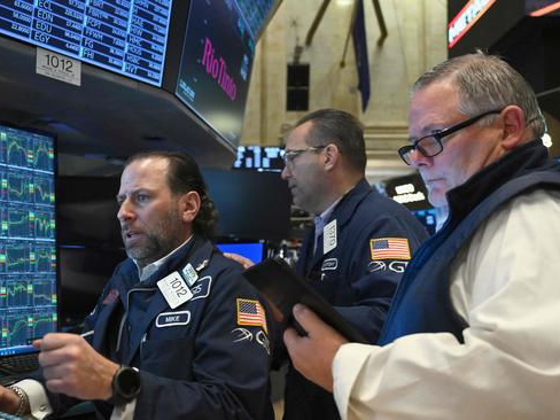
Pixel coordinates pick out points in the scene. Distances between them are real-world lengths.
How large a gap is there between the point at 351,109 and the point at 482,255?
1319cm

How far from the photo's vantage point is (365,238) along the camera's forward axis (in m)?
2.31

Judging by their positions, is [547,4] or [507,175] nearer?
[507,175]

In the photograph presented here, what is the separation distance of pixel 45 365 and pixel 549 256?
103 centimetres

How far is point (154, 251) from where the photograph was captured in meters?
2.08

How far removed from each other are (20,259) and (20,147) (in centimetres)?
45

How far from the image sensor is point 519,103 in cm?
138

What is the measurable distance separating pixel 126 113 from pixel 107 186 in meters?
0.52

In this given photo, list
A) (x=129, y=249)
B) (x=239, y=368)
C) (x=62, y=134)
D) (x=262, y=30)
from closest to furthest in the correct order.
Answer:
(x=239, y=368) < (x=129, y=249) < (x=62, y=134) < (x=262, y=30)

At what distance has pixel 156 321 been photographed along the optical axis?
1.78 meters

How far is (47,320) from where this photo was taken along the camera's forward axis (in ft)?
8.42

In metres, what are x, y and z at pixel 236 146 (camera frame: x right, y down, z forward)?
(-0.29, -0.43, 4.31)

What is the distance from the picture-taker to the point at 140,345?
1.79 m

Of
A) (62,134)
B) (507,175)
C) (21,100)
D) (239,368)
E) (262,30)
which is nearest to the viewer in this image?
(507,175)

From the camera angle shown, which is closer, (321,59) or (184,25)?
(184,25)

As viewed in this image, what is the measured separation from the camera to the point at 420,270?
131 centimetres

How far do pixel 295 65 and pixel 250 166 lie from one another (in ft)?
28.4

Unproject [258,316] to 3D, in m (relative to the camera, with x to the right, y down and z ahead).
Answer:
(-0.06, 0.30, 1.80)

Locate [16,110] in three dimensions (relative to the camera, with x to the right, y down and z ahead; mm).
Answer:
(-1221, -460, 2927)

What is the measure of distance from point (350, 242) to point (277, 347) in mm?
485

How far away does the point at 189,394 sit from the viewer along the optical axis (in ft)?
5.05

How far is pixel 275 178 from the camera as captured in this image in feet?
14.4

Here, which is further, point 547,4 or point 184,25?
point 547,4
